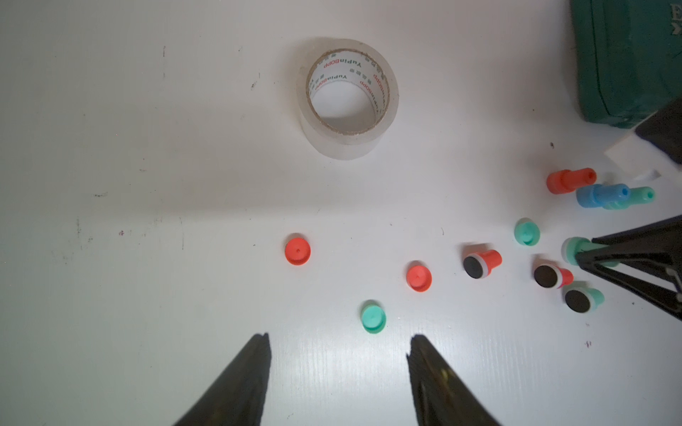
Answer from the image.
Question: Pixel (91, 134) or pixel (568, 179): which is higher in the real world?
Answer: pixel (568, 179)

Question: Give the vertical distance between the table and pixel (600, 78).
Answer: around 2.7 cm

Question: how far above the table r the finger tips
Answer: around 15.7 cm

